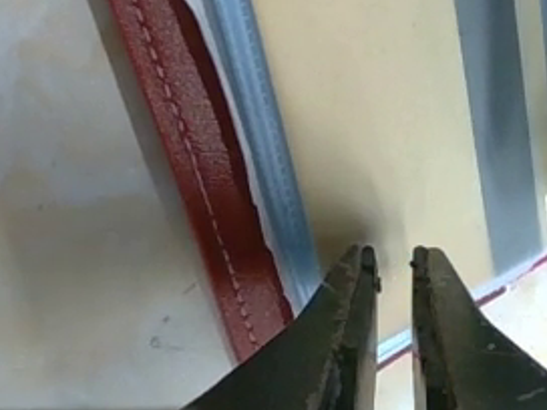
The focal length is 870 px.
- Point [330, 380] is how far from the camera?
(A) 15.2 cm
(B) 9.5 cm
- B
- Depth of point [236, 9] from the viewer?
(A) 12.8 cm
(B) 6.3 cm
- A
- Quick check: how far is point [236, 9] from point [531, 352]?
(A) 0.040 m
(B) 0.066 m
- B
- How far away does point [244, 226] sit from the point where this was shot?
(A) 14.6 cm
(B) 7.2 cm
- A
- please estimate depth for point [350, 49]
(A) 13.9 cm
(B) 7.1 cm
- A
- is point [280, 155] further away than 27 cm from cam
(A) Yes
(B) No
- B
